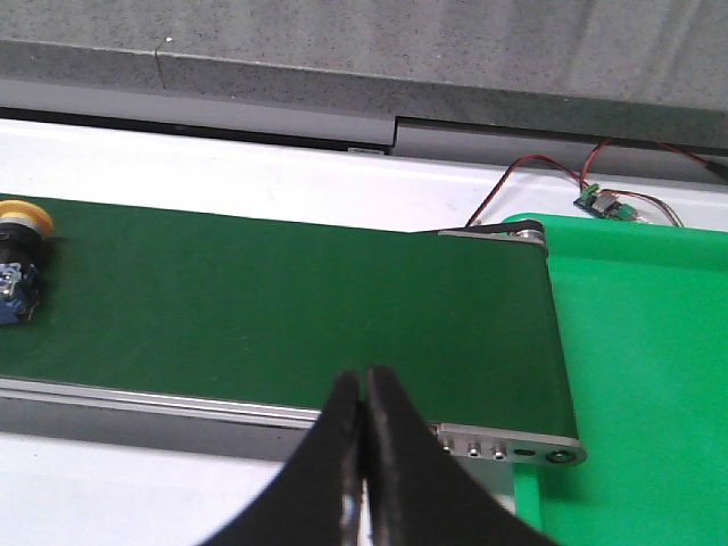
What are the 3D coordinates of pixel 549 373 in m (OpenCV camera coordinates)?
(0.110, 0.066, 0.327)

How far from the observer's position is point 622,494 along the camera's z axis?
34.6cm

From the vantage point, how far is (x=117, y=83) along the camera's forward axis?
53.4cm

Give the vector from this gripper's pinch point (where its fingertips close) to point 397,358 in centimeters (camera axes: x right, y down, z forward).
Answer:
(1.9, 2.7, 21.5)

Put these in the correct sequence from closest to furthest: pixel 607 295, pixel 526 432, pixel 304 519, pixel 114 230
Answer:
1. pixel 304 519
2. pixel 526 432
3. pixel 114 230
4. pixel 607 295

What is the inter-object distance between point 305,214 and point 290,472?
17.48 inches

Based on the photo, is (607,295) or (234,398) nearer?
(234,398)

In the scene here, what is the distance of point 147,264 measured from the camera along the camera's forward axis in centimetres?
37.2

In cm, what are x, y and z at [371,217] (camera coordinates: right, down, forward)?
(1.0, -3.9, 51.4)

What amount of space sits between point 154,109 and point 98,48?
0.077 meters

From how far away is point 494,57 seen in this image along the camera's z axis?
54.0 cm

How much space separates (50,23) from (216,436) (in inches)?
17.62

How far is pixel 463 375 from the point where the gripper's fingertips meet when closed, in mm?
219

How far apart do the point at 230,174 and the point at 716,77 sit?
18.52 inches

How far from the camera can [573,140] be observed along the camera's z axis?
551 millimetres

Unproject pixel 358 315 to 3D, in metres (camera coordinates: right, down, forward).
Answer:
(-0.001, 0.035, 0.352)

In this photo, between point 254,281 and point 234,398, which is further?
point 254,281

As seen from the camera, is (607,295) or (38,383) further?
(607,295)

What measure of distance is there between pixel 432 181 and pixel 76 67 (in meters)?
0.351

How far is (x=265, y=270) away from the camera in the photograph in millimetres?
374

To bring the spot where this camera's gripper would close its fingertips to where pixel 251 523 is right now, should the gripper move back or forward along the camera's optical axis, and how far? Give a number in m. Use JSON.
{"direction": "back", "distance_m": 0.053}

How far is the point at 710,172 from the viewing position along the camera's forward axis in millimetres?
566

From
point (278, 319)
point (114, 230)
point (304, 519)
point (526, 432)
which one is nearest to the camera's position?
point (304, 519)

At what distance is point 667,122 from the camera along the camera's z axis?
19.85 inches

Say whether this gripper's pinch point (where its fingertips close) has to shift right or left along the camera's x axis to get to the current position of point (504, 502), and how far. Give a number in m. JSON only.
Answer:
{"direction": "right", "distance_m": 0.084}

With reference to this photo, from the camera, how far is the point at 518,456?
30.7cm

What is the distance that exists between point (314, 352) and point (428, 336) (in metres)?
0.070
